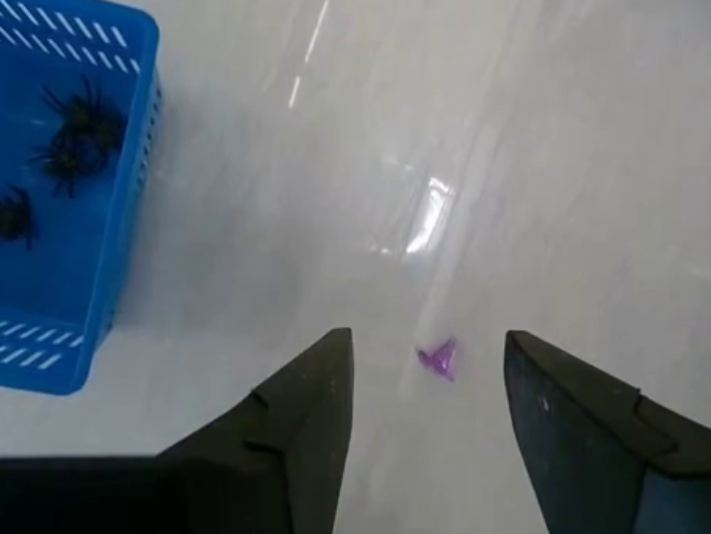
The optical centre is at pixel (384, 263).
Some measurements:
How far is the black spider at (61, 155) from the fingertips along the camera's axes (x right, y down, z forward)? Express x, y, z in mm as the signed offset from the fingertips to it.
(-164, -70, 130)

